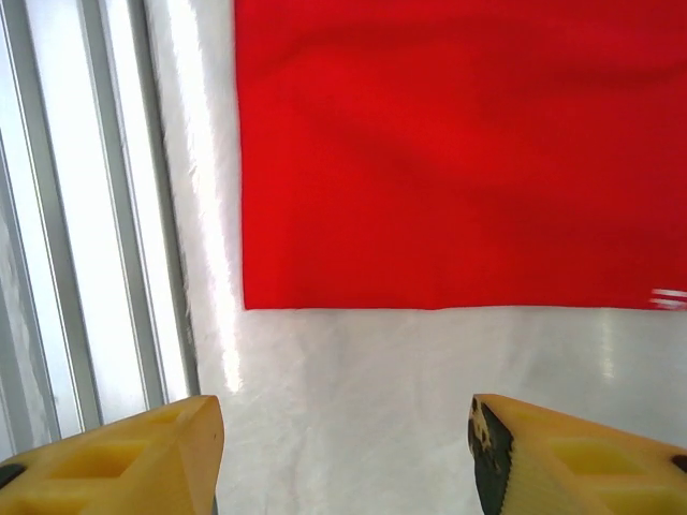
camera-to-pixel 104,358 distance (cm): 17.0
range to pixel 143,325 (cm): 17.1
pixel 451,305 depth from viewpoint (cm): 16.8
